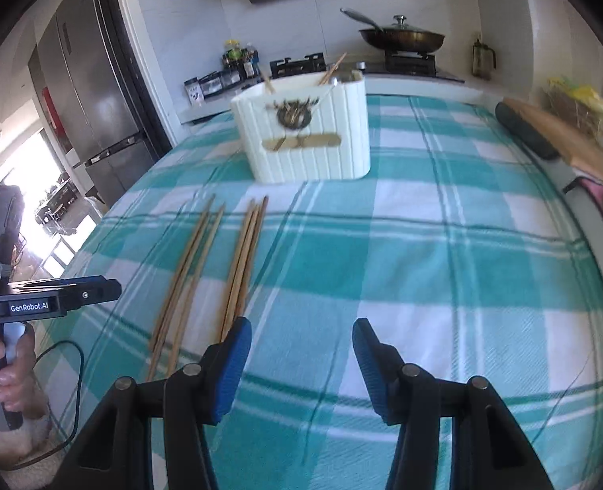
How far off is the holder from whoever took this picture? 25.6 cm
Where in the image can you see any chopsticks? <238, 268>
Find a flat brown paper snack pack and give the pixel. I can't spot any flat brown paper snack pack.
